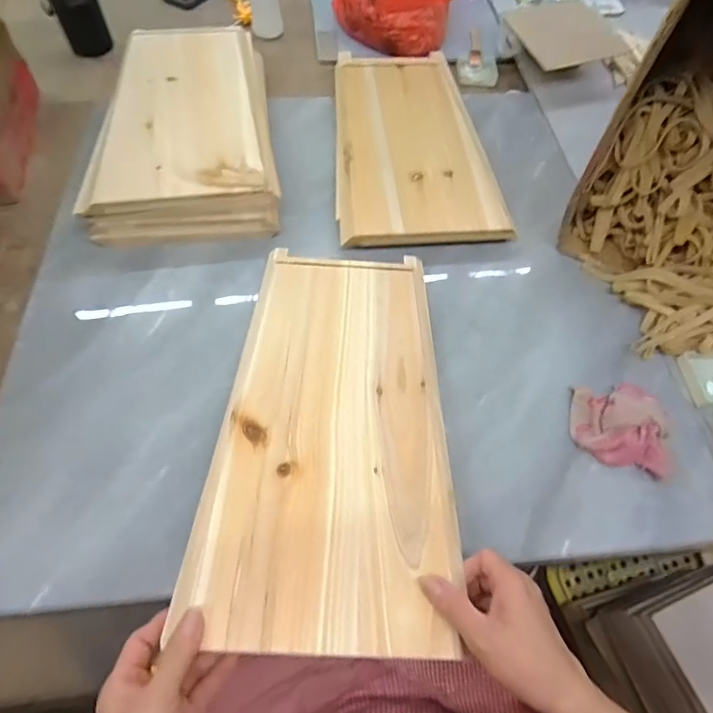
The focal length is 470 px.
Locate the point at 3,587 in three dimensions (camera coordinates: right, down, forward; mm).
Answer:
(-319, 209, 421)

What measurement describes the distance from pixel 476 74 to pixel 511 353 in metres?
0.637

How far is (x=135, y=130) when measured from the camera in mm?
659

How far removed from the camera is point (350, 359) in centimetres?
51.9

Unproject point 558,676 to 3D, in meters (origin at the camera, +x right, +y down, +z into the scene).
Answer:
(0.144, 0.228, 0.332)

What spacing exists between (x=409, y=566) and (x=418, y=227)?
42.9 centimetres

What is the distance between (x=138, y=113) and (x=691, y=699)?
3.375 feet

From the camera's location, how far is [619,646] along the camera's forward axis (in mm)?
638

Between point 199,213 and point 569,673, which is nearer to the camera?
point 569,673

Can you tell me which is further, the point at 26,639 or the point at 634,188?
the point at 26,639

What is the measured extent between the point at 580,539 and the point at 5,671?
3.692 feet

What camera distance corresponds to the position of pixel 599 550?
47.1 cm

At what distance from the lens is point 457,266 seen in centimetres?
64.7

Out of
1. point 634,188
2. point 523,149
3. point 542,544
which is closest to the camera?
point 542,544

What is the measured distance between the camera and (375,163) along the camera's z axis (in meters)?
0.698

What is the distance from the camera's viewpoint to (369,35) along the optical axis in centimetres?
89.7

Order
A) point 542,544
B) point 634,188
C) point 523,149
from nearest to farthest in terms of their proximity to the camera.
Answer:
point 542,544
point 634,188
point 523,149

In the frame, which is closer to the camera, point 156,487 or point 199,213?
point 156,487

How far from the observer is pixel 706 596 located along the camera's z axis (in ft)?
1.893

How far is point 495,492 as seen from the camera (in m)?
0.496

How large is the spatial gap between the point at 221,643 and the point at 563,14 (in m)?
1.119

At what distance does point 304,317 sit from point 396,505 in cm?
23.7

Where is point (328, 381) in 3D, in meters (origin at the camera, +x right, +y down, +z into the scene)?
(-0.031, 0.027, 0.503)
